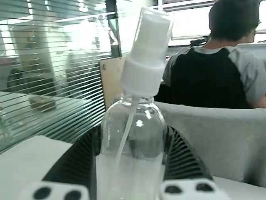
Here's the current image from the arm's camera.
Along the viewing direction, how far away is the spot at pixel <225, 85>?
73.2 centimetres
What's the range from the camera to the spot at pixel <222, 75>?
73.1 centimetres
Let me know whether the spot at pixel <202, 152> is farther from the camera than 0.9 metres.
nope
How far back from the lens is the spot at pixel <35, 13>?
79.6 centimetres
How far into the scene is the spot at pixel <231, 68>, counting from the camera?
71.9 centimetres
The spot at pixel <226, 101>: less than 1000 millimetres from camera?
yep
